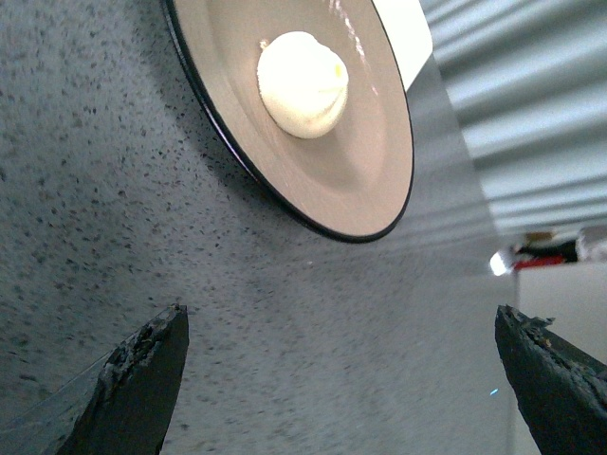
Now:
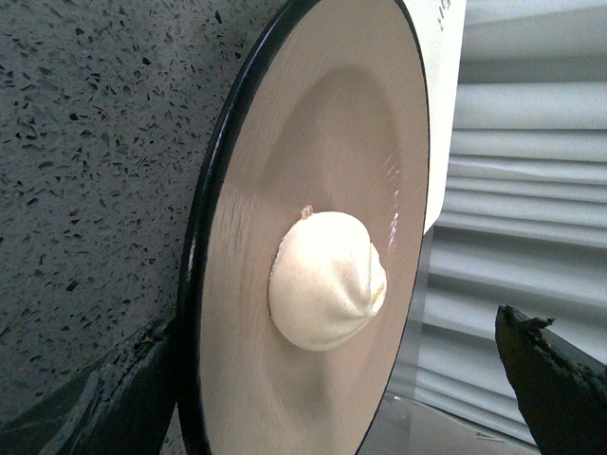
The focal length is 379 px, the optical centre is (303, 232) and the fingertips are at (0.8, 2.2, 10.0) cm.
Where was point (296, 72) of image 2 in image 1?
out of view
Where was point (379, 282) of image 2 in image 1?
[335, 62]
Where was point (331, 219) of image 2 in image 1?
[282, 37]
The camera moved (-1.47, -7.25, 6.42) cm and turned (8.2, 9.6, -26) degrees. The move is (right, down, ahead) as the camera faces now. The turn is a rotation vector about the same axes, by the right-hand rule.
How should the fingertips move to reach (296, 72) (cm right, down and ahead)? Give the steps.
Same point in image 1: out of view, so can't triangulate
Depth by eye ≈ 10.6 cm
Right of the camera = (x - centre x) * depth / focal length = (296 - 303) * 10.6 / 379 = -0.2 cm
Down from the camera = (y - centre y) * depth / focal length = (72 - 232) * 10.6 / 379 = -4.5 cm
From the fingertips = (right, down, depth) - fingertips = (-0.2, -4.5, 10.6) - (0.8, 2.2, 10.0) = (-1.0, -6.7, 0.6) cm
Between the fingers? no
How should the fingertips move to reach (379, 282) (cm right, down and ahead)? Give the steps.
Same point in image 1: (335, 62)
Lens distortion: small
Corrected for the turn = (335, 62) rotated by (-8.2, -9.6, 26) degrees = (329, 139)
Disparity in y = 139 - 282 = -143 px
Pixels from centre = 139 - 232 = -93 px
Depth = (focal length * move down - pixels from centre * move ahead) / disparity = (379 * (-7.25) - (-93) * 6.42) / (-143) = (-2747.75 - (-597.06)) / (-143) = -2150.69 / (-143) = 15.0 cm
Right of the camera = (x - centre x) * depth / focal length = (379 - 303) * 15.0 / 379 = 3.0 cm
Down from the camera = (y - centre y) * depth / focal length = (282 - 232) * 15.0 / 379 = 2.0 cm
From the fingertips = (right, down, depth) - fingertips = (3.0, 2.0, 15.0) - (0.8, 2.2, 10.0) = (2.2, -0.2, 5.0) cm
Between the fingers? no
